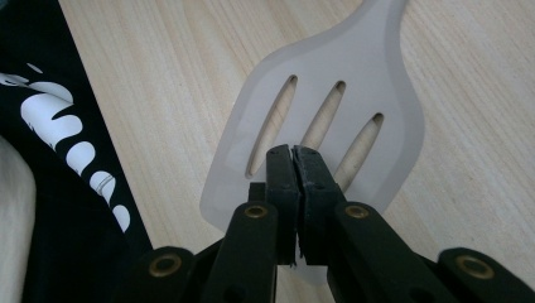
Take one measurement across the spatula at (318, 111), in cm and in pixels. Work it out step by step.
Real size: about 8.1 cm
Edge pixels: (227, 123), (416, 100)
Size in the image = sqrt((416 - 227)^2 + (123 - 100)^2) = 190 px
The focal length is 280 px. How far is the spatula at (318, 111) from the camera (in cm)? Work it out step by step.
Distance from the camera = focal length * real size / size in the image = 280 * 8.1 / 190 = 11.9 cm
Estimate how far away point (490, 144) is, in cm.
10.4
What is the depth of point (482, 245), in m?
0.10
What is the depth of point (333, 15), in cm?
12.3
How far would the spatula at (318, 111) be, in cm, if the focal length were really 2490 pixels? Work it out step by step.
Distance from the camera = focal length * real size / size in the image = 2490 * 8.1 / 190 = 106.2 cm
